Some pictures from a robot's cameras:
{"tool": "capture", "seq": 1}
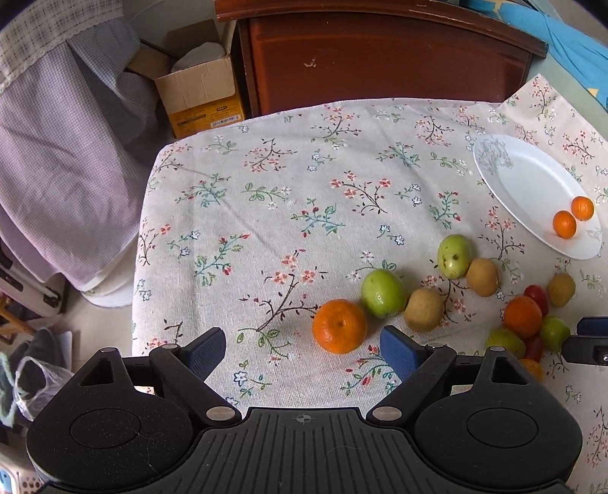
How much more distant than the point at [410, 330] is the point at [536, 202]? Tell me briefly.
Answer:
6.0cm farther.
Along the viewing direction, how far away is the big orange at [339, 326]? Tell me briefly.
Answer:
16.0cm from the camera.
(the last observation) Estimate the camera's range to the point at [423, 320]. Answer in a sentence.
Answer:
I'd say 16.5cm.
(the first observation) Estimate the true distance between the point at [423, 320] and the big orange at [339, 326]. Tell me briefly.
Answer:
Best guess: 5.5cm.
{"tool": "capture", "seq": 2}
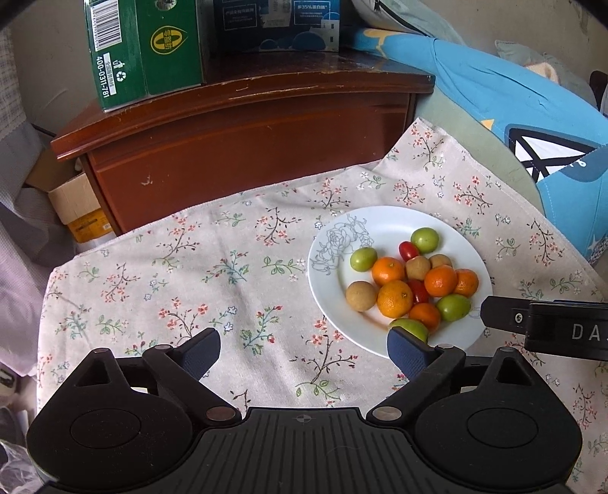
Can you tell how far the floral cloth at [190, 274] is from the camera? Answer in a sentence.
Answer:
The depth is 29.2cm.
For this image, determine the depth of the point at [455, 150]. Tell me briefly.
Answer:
32.7cm.
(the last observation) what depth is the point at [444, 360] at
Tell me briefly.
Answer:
Estimated at 8.6cm.
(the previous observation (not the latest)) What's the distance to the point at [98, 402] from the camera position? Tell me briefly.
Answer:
Depth: 5.4cm.
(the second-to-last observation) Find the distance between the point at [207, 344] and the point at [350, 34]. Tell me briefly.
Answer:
Looks like 33.6cm.
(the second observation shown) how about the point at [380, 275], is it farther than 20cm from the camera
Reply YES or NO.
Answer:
YES.
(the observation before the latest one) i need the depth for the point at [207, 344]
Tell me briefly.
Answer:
11.8cm from the camera.
